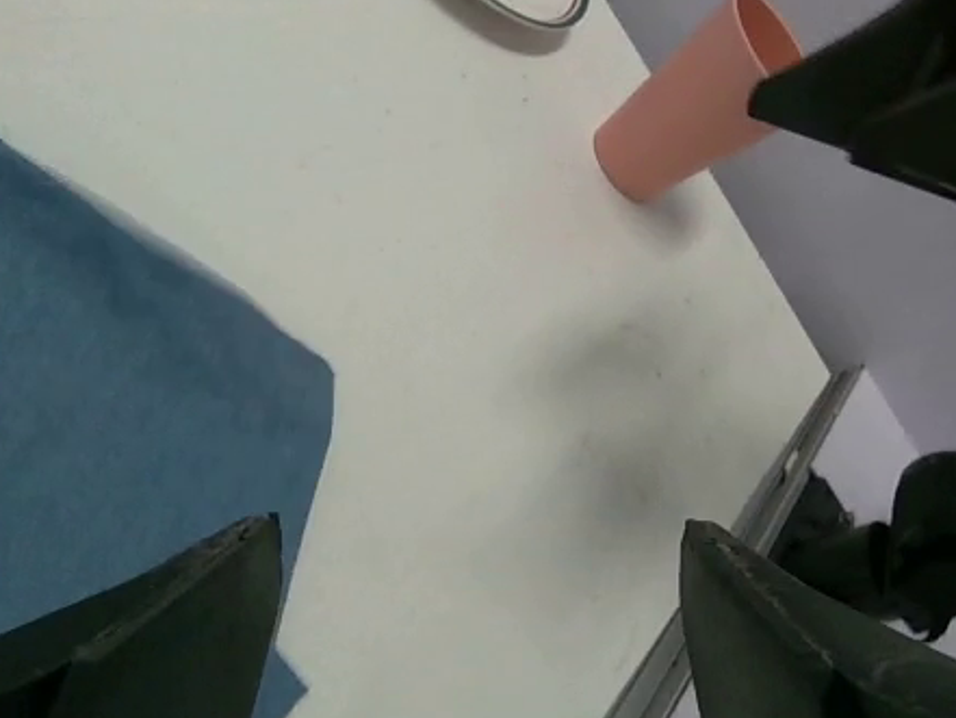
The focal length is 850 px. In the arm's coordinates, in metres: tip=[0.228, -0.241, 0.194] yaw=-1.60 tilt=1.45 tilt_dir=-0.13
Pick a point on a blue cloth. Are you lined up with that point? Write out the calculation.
Blue cloth: pixel (61, 406)
Going straight down, the gripper lands at: (117, 710)
Offset right in the picture ≈ -0.043 m
Offset up in the picture ≈ 0.093 m
Picture right, in the arm's axes = (cos(yaw), sin(yaw)) = (cos(-1.60), sin(-1.60)) = (-0.029, -1.000)
Picture up, in the arm's axes = (-sin(yaw), cos(yaw)) = (1.000, -0.029)
Move = offset right · picture right + offset up · picture up = -0.043 · (-0.029, -1.000) + 0.093 · (1.000, -0.029) = (0.094, 0.040) m
Goal = tip + move = (0.228, -0.241) + (0.094, 0.040) = (0.322, -0.201) m
Distance to move = √(0.094² + 0.040²) = 0.102 m
Lined up (within 0.02 m)? 0.102 ≥ 0.02, so no
